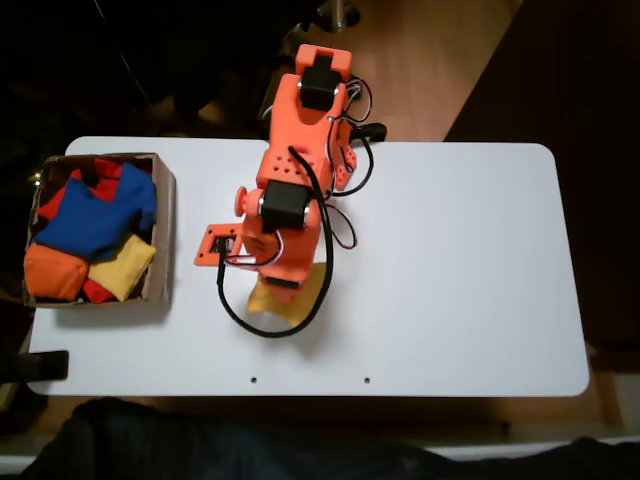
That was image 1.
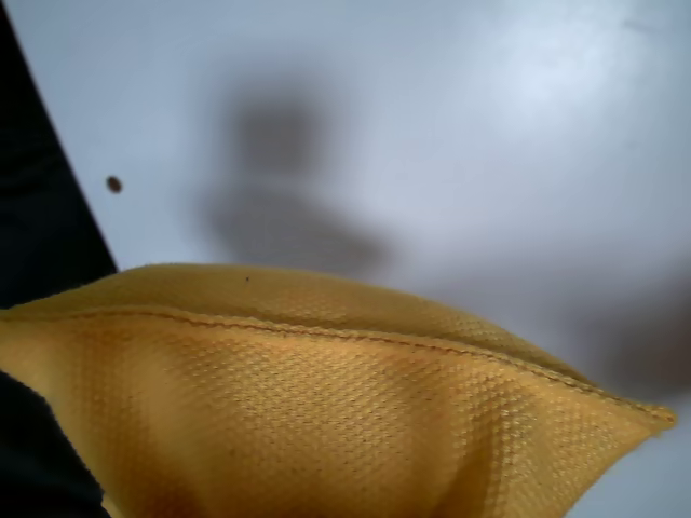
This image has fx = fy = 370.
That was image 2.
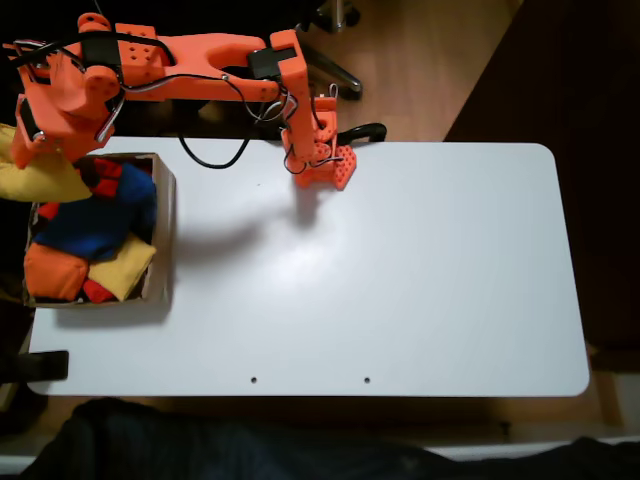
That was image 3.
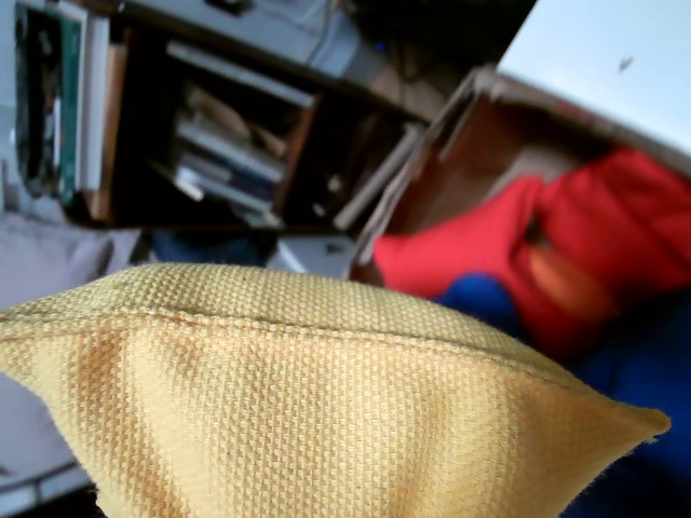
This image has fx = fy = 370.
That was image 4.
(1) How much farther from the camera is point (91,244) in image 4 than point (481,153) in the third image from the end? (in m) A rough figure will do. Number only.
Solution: 0.57
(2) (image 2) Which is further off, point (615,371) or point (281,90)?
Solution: point (615,371)
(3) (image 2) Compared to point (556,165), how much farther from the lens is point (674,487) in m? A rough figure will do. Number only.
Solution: 0.07
